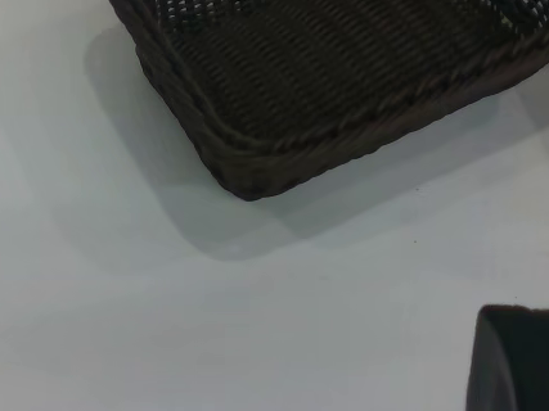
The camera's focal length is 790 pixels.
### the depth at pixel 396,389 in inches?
16.3

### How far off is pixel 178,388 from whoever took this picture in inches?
15.9

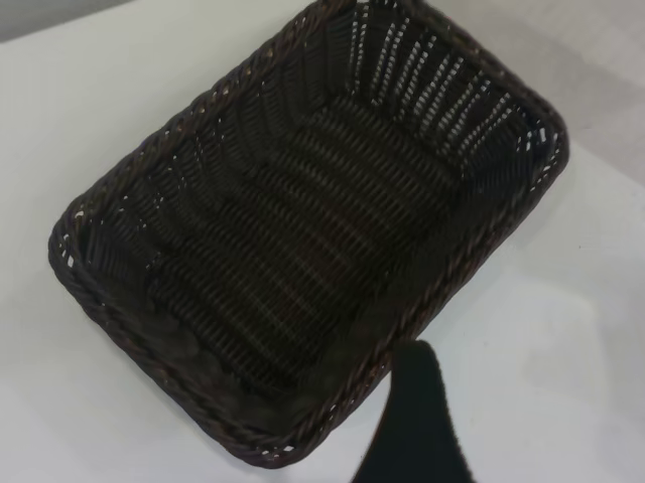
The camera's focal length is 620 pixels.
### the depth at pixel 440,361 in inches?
18.0

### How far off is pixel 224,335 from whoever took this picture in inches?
17.1

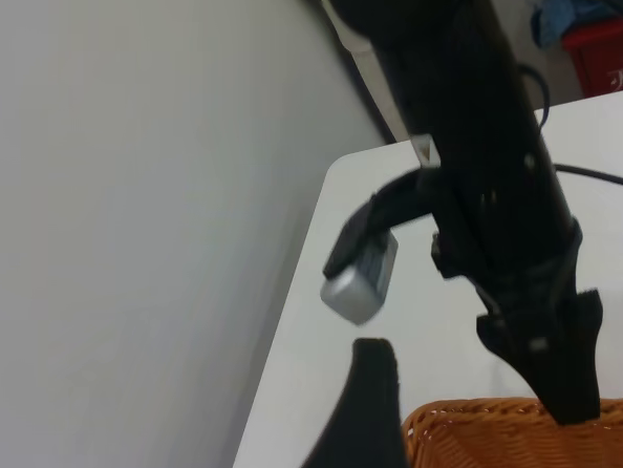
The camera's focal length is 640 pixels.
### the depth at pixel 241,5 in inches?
30.6

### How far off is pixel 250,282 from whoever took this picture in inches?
30.2

